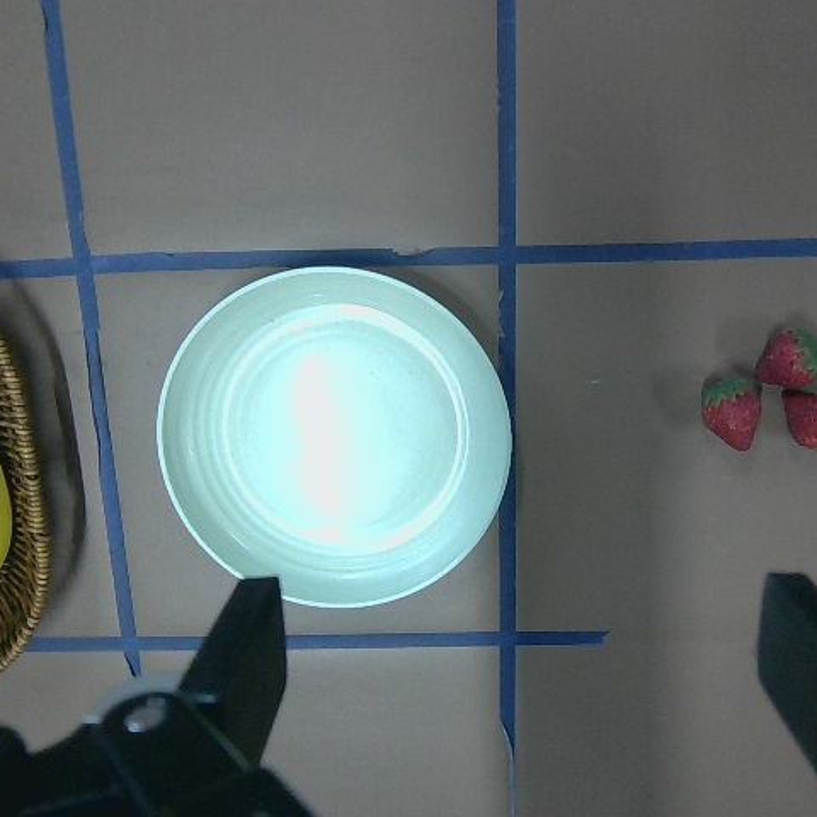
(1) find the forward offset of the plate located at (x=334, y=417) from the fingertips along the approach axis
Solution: Roughly 11.8 inches
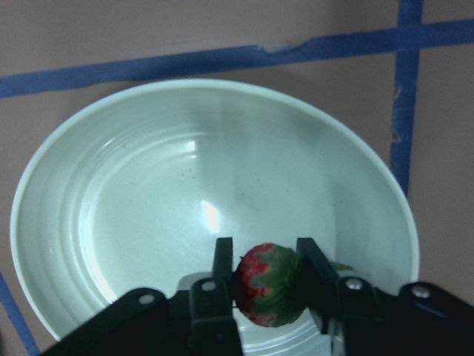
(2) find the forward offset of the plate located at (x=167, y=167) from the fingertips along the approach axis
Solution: Roughly 0.7 inches
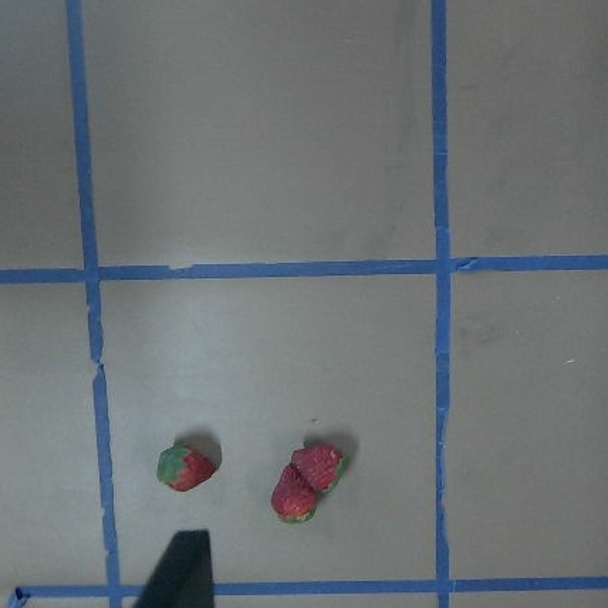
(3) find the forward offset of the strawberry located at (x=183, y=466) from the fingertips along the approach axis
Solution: Roughly 11.0 inches
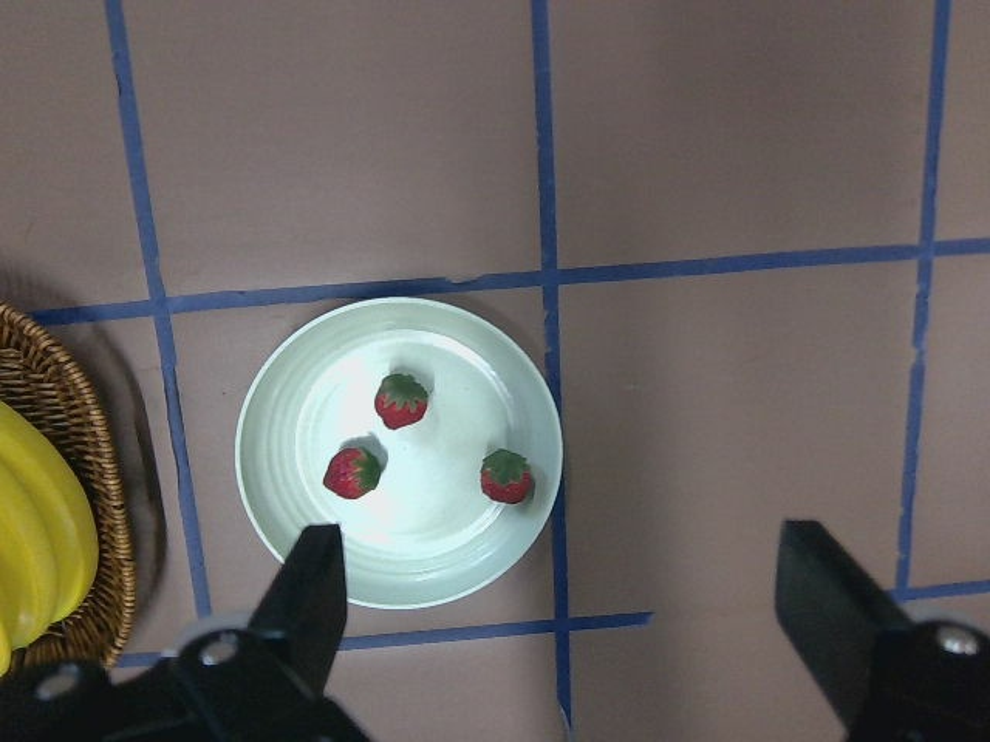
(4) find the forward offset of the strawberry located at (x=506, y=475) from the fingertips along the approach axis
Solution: Roughly 10.6 inches
